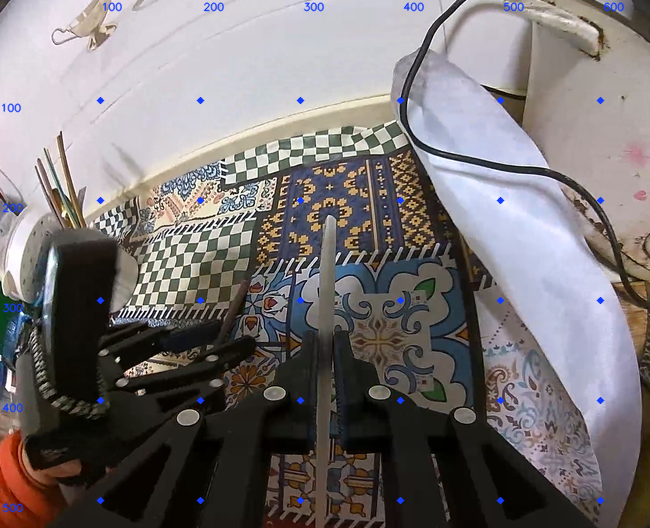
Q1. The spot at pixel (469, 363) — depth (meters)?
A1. 0.158

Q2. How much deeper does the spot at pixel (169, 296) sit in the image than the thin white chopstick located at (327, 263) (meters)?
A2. 0.122

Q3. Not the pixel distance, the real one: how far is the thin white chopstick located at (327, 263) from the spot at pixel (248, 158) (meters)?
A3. 0.235

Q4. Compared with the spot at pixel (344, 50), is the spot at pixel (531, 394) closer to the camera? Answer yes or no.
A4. Yes

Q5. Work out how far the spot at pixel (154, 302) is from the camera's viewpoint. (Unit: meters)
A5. 0.262

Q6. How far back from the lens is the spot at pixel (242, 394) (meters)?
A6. 0.188

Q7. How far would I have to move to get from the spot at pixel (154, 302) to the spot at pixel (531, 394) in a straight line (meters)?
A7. 0.356

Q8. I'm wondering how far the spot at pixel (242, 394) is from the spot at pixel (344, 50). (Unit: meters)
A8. 0.330

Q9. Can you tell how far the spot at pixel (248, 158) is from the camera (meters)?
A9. 0.310

